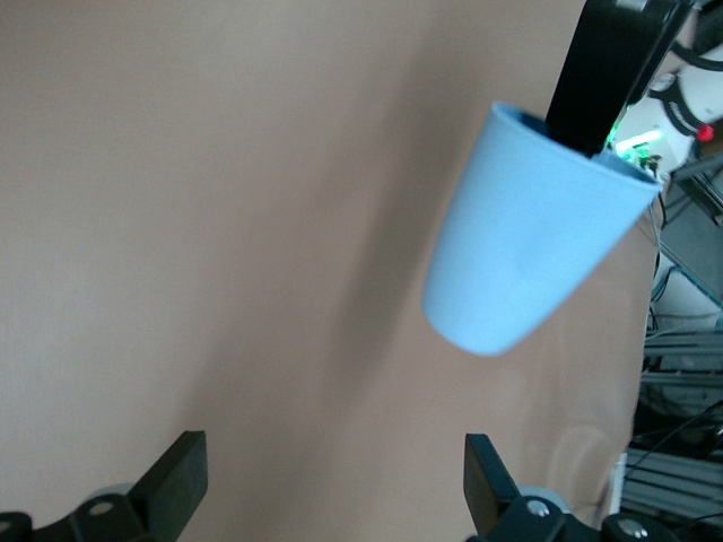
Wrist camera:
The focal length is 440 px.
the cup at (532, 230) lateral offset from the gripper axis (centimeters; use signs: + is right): +11
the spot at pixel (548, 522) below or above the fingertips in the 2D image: below
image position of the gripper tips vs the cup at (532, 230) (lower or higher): lower
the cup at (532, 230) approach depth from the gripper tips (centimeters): 11
